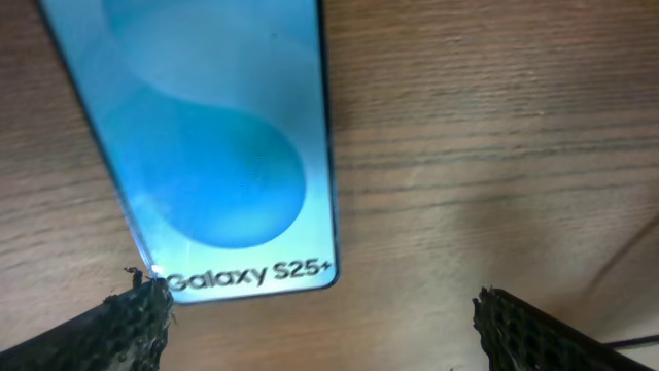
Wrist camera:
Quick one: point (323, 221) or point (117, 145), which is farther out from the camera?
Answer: Point (323, 221)
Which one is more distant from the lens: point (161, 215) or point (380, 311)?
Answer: Point (380, 311)
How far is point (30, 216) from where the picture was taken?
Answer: 4.9 inches
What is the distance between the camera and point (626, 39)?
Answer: 4.8 inches
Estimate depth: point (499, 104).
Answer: 5.0 inches
